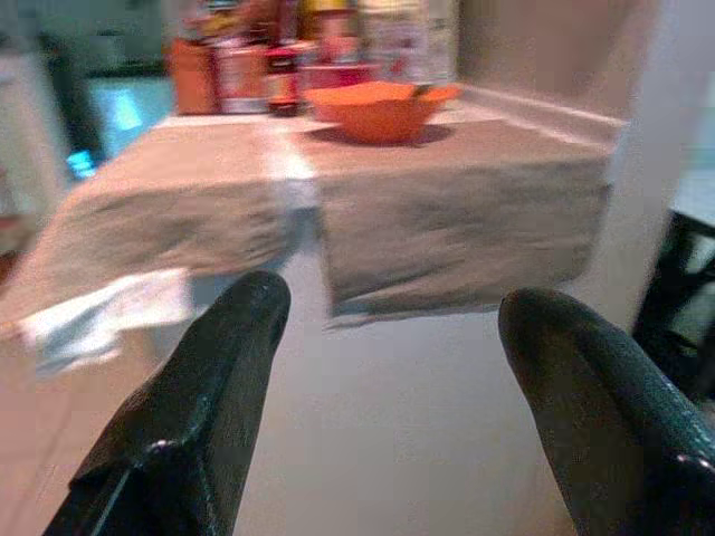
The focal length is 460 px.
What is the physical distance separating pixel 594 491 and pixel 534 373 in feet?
0.081

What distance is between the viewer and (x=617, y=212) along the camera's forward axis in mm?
533

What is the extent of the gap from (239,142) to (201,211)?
186mm

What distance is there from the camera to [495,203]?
49.1cm

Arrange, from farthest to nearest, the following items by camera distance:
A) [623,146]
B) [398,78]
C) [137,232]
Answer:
[398,78], [623,146], [137,232]

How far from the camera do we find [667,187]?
530mm

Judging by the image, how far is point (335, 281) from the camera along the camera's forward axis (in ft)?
1.597

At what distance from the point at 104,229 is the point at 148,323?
9.7 centimetres

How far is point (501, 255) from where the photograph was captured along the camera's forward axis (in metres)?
0.524

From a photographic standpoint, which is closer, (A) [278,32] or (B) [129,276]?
(B) [129,276]

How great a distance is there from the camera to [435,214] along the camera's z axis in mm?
483

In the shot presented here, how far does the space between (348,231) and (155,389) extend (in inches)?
15.97

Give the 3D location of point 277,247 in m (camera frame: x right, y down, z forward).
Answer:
(-0.085, -0.018, 0.468)

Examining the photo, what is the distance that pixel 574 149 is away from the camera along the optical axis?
51.9cm

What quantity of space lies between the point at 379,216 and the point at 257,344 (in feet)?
1.298

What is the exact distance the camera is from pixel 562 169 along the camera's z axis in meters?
0.489

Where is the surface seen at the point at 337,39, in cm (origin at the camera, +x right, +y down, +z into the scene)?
(-3.4, -35.1, 70.2)

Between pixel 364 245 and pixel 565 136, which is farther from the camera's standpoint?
pixel 565 136

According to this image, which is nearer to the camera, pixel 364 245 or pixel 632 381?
pixel 632 381

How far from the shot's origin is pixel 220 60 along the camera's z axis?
776mm

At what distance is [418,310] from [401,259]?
84 mm

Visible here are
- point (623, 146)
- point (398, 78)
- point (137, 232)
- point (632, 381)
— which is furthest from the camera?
point (398, 78)

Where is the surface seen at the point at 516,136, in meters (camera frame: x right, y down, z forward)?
(0.202, -0.165, 0.580)
